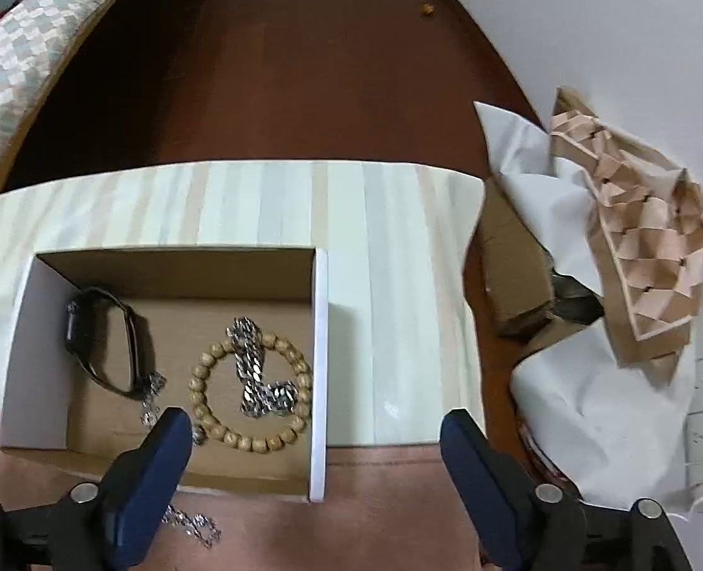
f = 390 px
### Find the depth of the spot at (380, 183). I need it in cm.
29.8 cm

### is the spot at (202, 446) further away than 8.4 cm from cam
Yes

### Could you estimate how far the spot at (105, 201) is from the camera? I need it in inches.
10.6 in

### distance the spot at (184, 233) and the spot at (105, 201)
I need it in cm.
8.7 cm

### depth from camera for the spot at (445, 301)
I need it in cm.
26.4 cm

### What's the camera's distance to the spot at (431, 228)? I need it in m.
0.286 m

